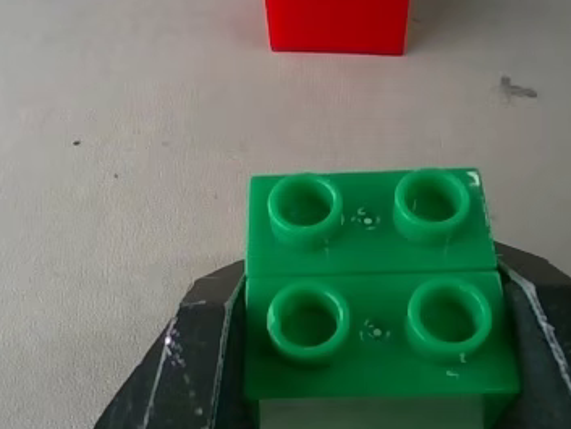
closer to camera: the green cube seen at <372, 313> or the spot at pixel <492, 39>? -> the green cube seen at <372, 313>
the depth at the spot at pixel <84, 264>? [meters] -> 0.134 m
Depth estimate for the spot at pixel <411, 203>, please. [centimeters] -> 8.7 cm
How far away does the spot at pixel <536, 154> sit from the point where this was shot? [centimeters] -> 13.8 cm
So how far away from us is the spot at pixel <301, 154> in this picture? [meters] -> 0.144 m
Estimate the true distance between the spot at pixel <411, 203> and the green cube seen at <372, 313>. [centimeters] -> 1.8 cm
